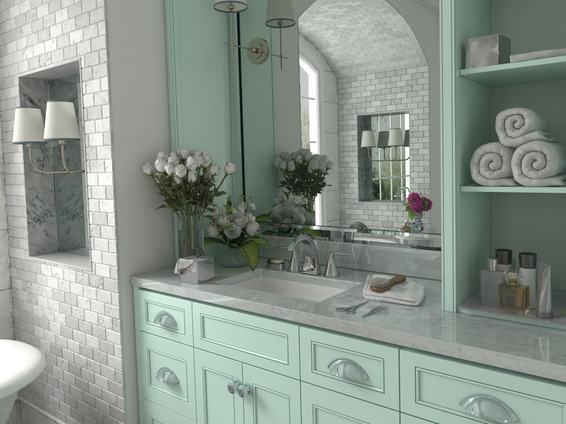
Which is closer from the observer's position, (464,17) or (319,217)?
(464,17)

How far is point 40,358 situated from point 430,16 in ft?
8.19

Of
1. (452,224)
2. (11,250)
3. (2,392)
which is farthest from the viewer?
(11,250)

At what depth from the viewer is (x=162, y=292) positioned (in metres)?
2.41

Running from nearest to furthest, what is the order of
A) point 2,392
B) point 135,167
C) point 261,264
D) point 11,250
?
point 2,392 < point 135,167 < point 261,264 < point 11,250

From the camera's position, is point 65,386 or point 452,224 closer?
point 452,224

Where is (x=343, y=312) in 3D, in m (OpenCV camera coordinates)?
(0.22, 0.45, 1.80)

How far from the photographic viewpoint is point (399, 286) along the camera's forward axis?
6.66 feet

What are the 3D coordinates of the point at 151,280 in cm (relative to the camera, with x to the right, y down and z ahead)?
(-64, 43, 238)

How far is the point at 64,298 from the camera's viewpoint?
2774 mm

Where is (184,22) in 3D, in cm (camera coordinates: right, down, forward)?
(-54, -92, 266)

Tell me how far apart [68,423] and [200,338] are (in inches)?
50.5

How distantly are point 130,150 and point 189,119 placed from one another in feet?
1.29

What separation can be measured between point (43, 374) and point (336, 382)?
2.11 metres

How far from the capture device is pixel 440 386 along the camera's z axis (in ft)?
4.99

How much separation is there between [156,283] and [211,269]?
0.28 m

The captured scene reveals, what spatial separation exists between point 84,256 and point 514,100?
2.45 m

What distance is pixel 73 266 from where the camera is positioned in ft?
8.79

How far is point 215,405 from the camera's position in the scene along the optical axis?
2171 millimetres

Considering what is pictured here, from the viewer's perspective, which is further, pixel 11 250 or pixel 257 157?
pixel 11 250

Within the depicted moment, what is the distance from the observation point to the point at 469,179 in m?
1.86

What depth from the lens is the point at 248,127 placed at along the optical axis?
289cm

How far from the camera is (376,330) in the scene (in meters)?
1.64
